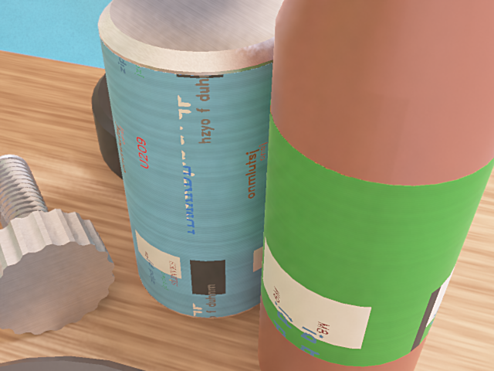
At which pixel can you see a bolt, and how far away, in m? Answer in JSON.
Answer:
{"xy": [45, 257], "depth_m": 0.208}

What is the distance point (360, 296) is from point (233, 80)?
0.227 ft

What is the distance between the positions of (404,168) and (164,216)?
98 mm

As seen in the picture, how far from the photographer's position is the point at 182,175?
0.18 meters

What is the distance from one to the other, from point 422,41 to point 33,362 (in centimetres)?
16.9

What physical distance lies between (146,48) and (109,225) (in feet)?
0.45

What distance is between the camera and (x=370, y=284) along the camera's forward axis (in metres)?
0.15

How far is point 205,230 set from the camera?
0.20 m

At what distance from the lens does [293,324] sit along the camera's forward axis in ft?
0.59

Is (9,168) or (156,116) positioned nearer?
(156,116)

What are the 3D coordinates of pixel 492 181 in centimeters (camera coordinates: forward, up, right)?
(30.8, 0.2, 13.0)

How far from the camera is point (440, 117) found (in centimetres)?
11.8

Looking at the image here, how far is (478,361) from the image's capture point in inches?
8.96

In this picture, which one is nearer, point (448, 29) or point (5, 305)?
point (448, 29)

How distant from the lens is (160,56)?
6.34 inches

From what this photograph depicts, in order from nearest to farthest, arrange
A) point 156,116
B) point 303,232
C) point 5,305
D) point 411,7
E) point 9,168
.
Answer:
1. point 411,7
2. point 303,232
3. point 156,116
4. point 5,305
5. point 9,168

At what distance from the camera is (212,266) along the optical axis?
0.21 m

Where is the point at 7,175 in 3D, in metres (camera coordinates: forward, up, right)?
(0.256, 0.005, -0.106)
